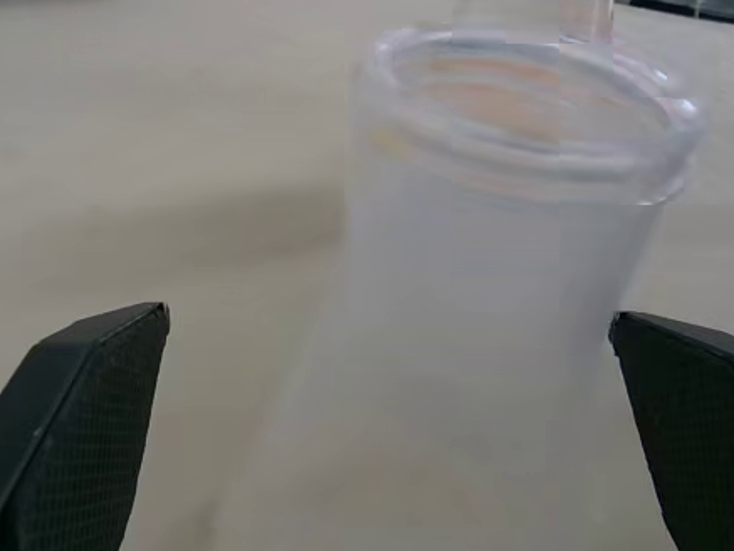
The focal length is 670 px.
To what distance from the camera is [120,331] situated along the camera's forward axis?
0.266 feet

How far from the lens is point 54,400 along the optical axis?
0.06 meters

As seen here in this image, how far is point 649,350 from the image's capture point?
0.09 metres

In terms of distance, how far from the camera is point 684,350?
0.08m

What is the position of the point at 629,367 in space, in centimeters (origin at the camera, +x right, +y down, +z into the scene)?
(3.9, 1.4, 10.0)

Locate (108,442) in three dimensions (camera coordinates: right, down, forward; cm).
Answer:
(-2.9, 1.9, 7.3)

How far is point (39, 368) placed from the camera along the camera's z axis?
0.229 feet

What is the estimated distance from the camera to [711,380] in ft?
0.25

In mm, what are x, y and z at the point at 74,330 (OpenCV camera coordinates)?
(-37, 7, 82)

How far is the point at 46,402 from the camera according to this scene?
6.4 cm

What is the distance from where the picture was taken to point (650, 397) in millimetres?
92

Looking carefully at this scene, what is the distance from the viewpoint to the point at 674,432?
0.278 ft
